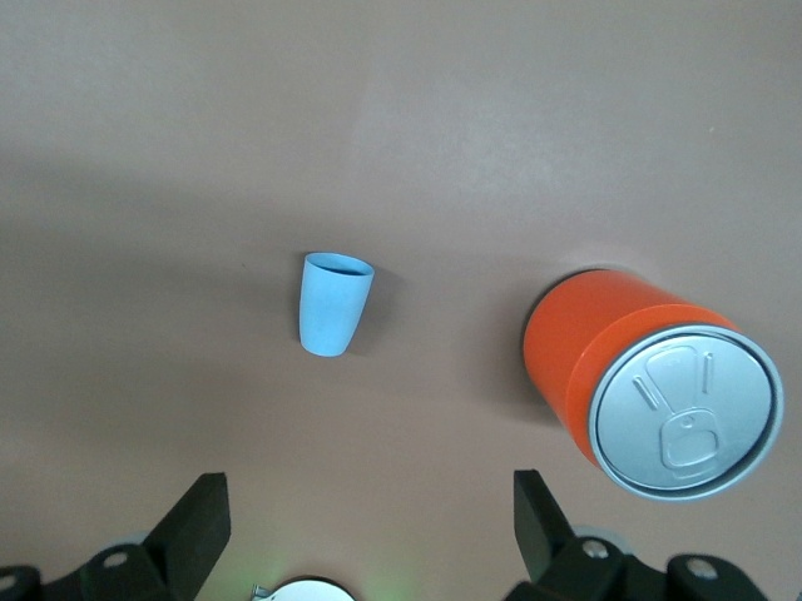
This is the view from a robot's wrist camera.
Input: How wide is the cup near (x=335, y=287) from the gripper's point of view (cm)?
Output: 7.0 cm.
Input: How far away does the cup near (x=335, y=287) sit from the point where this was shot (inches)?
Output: 20.6 in.
